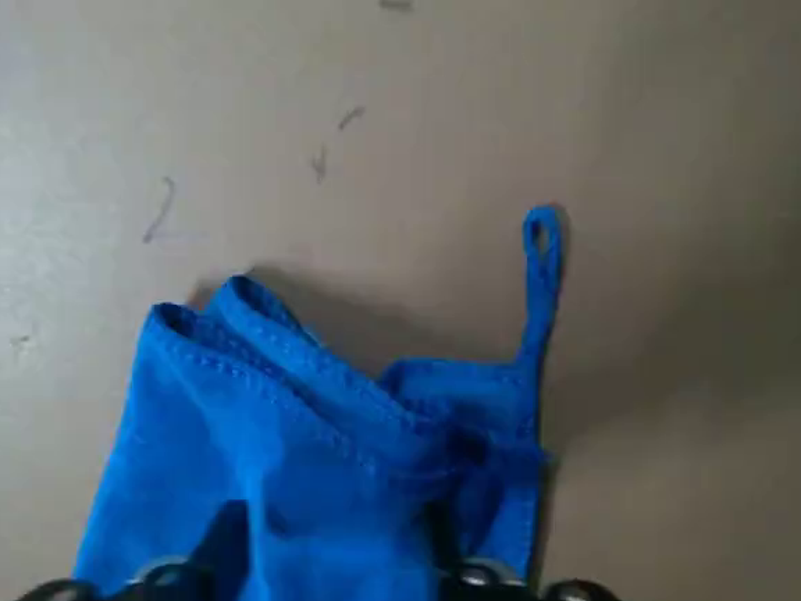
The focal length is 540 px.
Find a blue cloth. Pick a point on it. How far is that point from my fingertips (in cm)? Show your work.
Where the fingertips would meet: pixel (338, 523), depth ≈ 15.6 cm
Blue cloth: pixel (244, 409), depth ≈ 14.5 cm
Forward = object depth - fingertip depth = 14.5 - 15.6 = -1.1 cm
Right of the fingertips ≈ -2.5 cm
Down from the fingertips ≈ -3.4 cm
Distance = √(forward² + right² + down²) = √((-1.1)² + (-2.5)² + (-3.4)²) = 4.4 cm
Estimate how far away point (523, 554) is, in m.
0.175
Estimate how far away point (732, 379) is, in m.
0.165
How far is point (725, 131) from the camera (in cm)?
13.9
